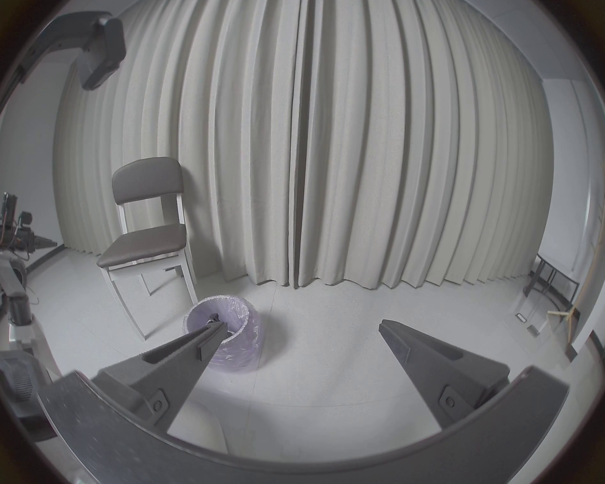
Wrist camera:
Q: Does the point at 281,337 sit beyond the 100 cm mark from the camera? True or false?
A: false
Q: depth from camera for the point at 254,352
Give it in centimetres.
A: 48.4 cm
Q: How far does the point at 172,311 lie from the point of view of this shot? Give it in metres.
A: 0.716 m
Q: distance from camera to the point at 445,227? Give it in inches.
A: 33.6 in
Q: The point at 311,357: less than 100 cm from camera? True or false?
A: true
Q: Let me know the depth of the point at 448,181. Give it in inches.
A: 28.2 in
